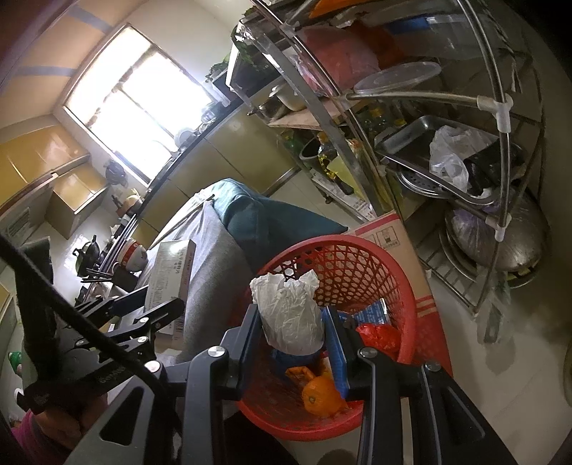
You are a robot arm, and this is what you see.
less depth (the point at (156, 162) vs the red basket located at (400, 286))	The red basket located at (400, 286)
more distant of the point at (338, 258) / the point at (251, 318)	The point at (338, 258)
true distance the red basket located at (400, 286) to the crumpled tissue located at (290, 315)	12.5cm
nearer to lens (the point at (301, 81) / the crumpled tissue located at (290, 315))	The crumpled tissue located at (290, 315)
less depth (the point at (166, 151) vs the point at (423, 372))	The point at (423, 372)
the point at (247, 213) range from camera	39.0cm
